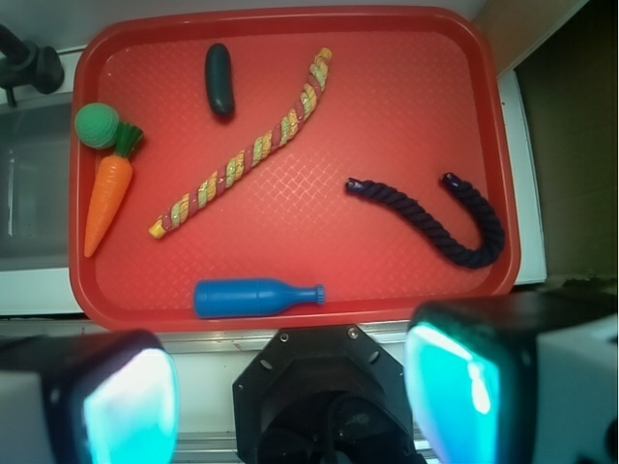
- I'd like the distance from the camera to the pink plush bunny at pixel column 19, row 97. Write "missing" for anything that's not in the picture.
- missing
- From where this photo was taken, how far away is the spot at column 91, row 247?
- approximately 28.1 centimetres
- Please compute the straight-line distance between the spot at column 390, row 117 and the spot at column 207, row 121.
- approximately 17.7 centimetres
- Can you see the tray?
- yes
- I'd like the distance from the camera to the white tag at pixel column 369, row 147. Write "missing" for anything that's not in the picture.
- missing
